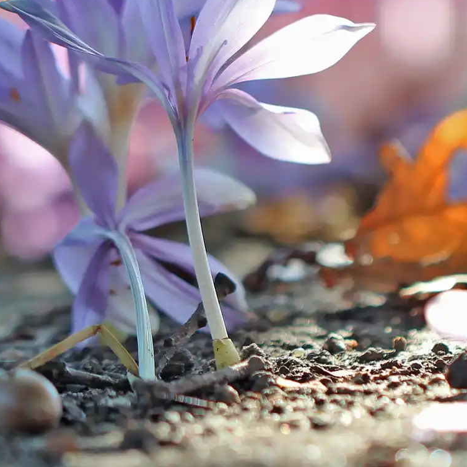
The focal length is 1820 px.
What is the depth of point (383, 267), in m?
0.464
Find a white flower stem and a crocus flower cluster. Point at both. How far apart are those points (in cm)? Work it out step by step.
White flower stem: pixel (200, 254), depth ≈ 36.9 cm
Crocus flower cluster: pixel (113, 100), depth ≈ 40.1 cm
Gap across the image ≈ 3.8 cm
Depth gap = 40.1 - 36.9 = 3.2 cm
Total distance = sqrt(gap across the image^2 + depth gap^2) = sqrt(3.8^2 + 3.2^2) = 5.0 cm
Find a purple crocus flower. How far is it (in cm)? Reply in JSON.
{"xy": [215, 64], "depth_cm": 37.2}
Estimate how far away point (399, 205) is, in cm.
46.2
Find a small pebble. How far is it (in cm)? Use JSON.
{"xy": [17, 402], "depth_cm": 35.5}
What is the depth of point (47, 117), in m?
0.396
